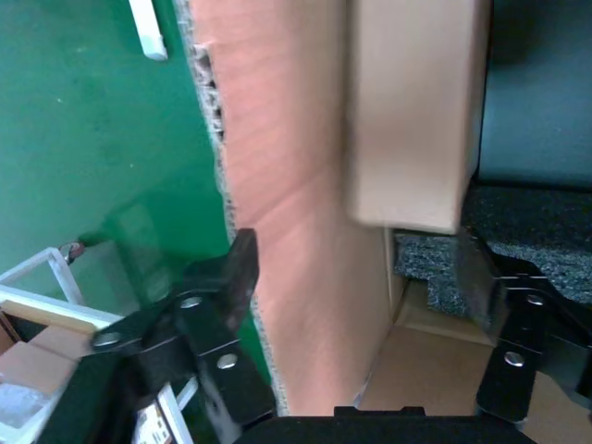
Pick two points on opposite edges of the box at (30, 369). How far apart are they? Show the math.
Actual span ≈ 10.2 cm
Opposite edges: (24, 386), (38, 348)
Span in the image = sqrt((38 - 24)^2 + (386 - 348)^2) = 40 px
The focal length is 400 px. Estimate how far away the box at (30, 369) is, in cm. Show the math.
Depth = focal length * actual span / span in the image = 400 * 10.2 / 40 = 102.0 cm
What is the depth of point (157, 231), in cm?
134.1
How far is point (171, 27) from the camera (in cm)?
86.5
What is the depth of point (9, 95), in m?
1.205
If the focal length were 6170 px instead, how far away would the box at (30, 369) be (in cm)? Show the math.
Depth = focal length * actual span / span in the image = 6170 * 10.2 / 40 = 1573.3 cm
